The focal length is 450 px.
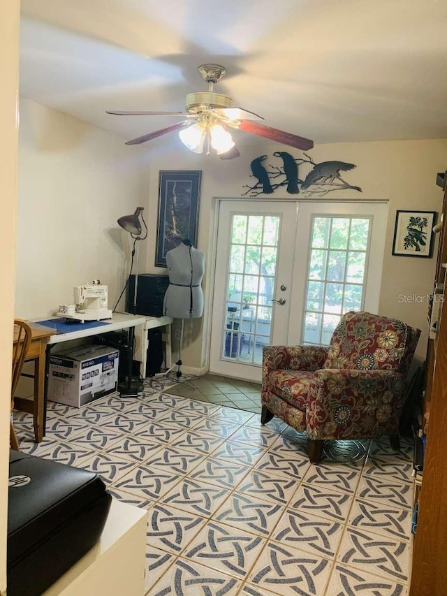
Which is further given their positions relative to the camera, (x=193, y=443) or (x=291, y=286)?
(x=291, y=286)

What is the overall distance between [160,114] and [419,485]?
7.57ft

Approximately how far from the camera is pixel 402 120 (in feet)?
10.7

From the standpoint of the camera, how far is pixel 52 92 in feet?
10.5

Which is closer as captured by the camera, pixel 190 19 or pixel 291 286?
pixel 190 19

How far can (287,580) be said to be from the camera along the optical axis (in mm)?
1927

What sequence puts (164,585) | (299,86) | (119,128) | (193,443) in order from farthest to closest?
1. (119,128)
2. (193,443)
3. (299,86)
4. (164,585)

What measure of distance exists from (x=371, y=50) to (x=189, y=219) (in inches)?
108

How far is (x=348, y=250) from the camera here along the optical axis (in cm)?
414

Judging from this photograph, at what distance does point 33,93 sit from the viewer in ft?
10.7

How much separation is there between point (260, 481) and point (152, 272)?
278 centimetres

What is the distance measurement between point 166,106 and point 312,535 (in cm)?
293

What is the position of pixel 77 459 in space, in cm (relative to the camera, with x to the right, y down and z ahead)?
(-92, 102, 284)

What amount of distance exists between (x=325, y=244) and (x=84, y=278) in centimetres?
228

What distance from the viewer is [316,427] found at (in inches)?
114

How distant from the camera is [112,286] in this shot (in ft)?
14.8

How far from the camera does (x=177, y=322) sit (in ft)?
15.9

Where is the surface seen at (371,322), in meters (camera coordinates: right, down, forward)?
(1.12, 0.19, 3.41)

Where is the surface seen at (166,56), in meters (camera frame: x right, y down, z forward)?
(-0.31, -1.29, 2.42)

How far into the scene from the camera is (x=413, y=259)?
379 cm

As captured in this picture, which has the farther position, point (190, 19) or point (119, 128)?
point (119, 128)

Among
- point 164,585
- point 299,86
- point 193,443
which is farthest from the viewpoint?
point 193,443

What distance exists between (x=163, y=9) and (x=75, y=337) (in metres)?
2.29
